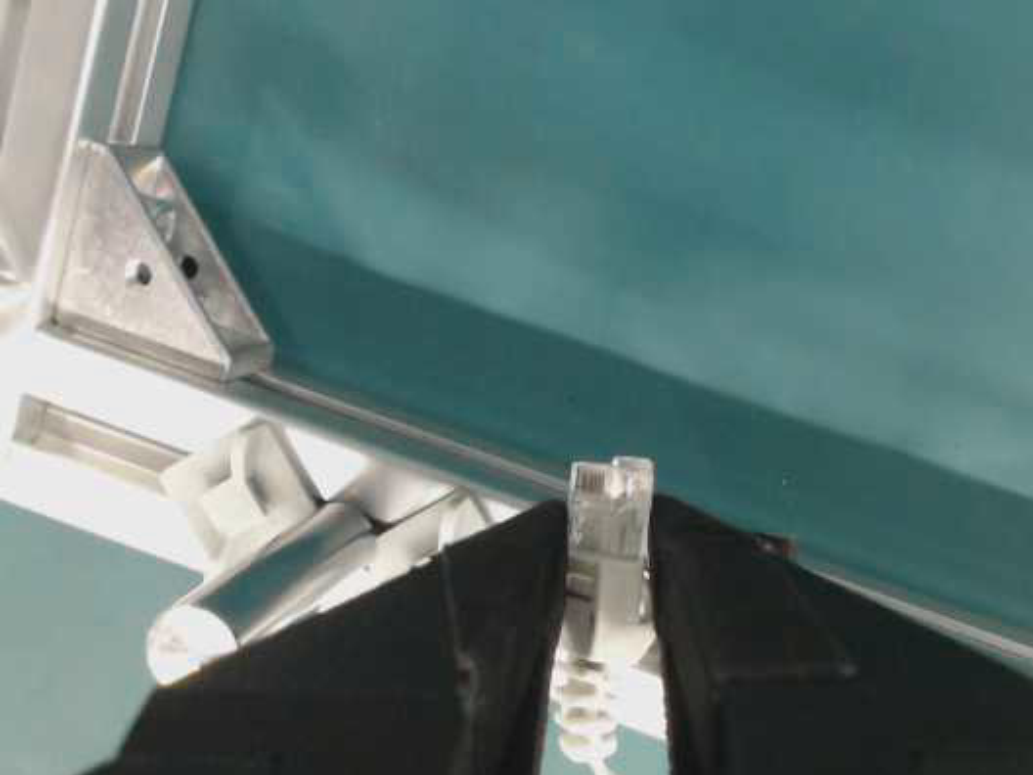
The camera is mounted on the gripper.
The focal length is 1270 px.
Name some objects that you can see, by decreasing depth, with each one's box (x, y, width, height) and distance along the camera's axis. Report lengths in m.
metal corner bracket: [51, 141, 221, 241]; 0.203 m
silver metal cylinder: [147, 503, 229, 182]; 0.158 m

